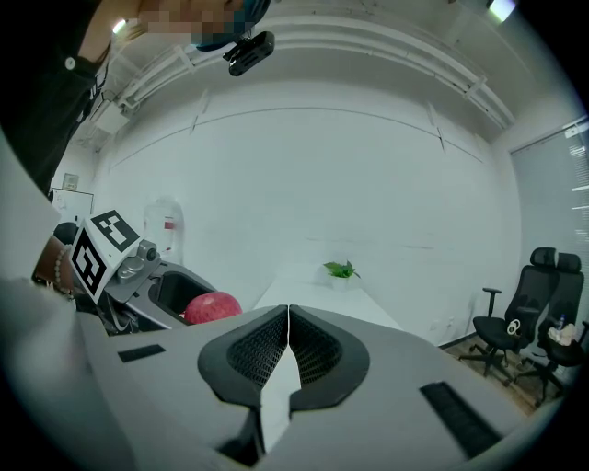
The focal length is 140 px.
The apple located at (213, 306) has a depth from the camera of 0.139 meters.
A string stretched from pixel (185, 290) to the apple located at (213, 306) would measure 0.086 meters.
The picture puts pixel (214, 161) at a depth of 0.993 meters.
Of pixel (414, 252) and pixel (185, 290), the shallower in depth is pixel (185, 290).
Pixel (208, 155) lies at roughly 1.000 meters from the camera.
